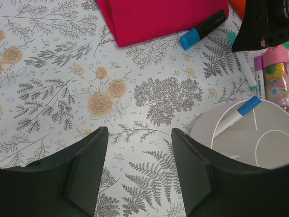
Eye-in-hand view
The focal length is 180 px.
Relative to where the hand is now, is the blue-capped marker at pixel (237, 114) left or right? Right
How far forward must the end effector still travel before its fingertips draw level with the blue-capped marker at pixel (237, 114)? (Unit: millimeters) 71 millimetres
